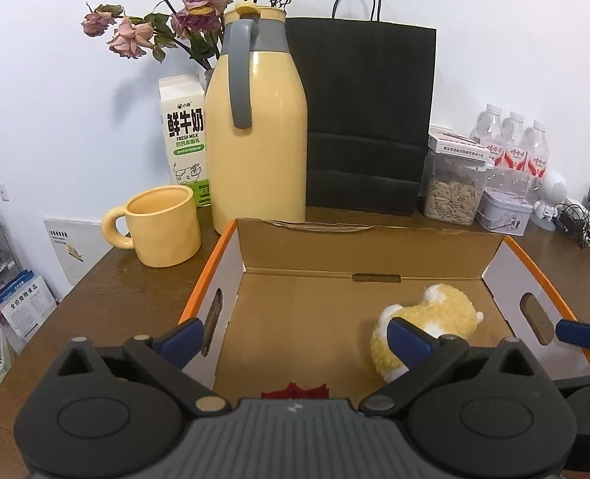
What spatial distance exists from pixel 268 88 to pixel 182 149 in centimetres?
20.0

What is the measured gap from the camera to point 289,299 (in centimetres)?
29.5

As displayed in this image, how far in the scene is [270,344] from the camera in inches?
9.64

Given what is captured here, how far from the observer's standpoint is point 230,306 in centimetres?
27.4

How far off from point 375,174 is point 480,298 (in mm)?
259

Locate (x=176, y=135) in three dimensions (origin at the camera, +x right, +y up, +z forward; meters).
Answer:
(-0.188, 0.167, 0.411)

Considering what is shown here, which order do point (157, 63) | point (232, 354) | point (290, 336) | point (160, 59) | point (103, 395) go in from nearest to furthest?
point (103, 395)
point (232, 354)
point (290, 336)
point (160, 59)
point (157, 63)

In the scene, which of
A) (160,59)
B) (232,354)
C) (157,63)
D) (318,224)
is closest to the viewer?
(232,354)

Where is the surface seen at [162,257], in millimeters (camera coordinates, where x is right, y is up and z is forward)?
(-165, -21, 333)

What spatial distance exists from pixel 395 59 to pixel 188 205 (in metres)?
0.366

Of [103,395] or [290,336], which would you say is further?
[290,336]

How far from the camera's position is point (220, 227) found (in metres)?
0.393

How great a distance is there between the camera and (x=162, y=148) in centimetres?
61.3

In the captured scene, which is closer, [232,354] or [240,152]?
[232,354]

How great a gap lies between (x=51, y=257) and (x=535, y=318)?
149.9 cm

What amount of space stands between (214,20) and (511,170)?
58.9 cm

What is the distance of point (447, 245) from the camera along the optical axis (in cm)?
29.8

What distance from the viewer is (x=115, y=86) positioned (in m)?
0.542

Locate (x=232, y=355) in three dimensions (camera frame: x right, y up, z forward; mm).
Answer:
(-54, -101, 233)

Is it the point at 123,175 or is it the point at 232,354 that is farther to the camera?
the point at 123,175

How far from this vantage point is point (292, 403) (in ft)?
0.193

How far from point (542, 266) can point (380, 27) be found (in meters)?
0.462

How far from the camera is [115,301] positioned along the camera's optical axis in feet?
0.926
